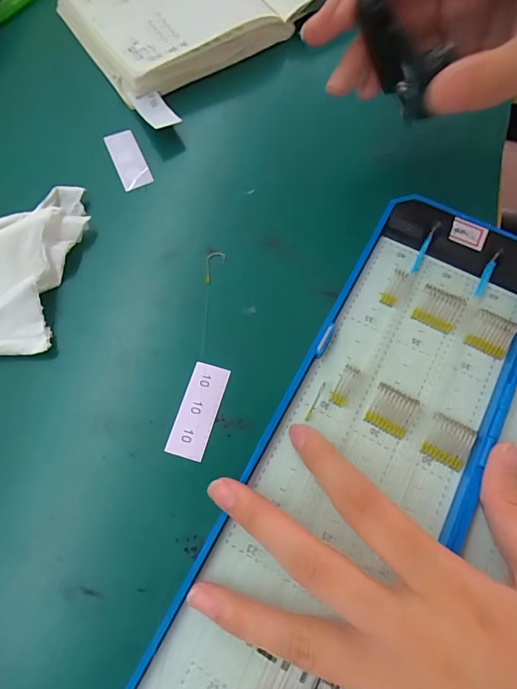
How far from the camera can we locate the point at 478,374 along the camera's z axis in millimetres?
202

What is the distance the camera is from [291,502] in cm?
18.2

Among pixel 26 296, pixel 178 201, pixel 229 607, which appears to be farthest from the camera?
pixel 178 201

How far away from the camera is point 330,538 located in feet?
0.581

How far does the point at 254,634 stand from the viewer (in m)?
0.152

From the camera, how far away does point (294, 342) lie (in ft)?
0.694

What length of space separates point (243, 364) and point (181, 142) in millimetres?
164

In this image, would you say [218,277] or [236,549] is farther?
[218,277]

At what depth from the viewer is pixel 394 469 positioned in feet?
0.614

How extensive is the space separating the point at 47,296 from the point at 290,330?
5.29 inches

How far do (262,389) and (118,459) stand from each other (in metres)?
0.076

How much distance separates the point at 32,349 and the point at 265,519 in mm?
140

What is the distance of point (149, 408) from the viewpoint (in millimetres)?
198

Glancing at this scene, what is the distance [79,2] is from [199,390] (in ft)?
0.965

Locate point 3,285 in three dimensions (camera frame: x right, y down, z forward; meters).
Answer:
(-0.131, -0.030, 0.202)

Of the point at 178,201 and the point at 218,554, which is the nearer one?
the point at 218,554

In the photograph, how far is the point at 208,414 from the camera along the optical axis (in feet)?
0.649

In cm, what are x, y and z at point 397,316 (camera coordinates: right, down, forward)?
(7.2, -1.5, 21.2)

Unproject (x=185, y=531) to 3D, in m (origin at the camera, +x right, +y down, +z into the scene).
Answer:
(-0.033, 0.083, 0.181)

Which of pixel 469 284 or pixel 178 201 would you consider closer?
pixel 469 284

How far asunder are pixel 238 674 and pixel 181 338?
0.145 m

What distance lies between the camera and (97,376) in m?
0.204

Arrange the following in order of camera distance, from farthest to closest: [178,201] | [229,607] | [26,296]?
[178,201] > [26,296] > [229,607]
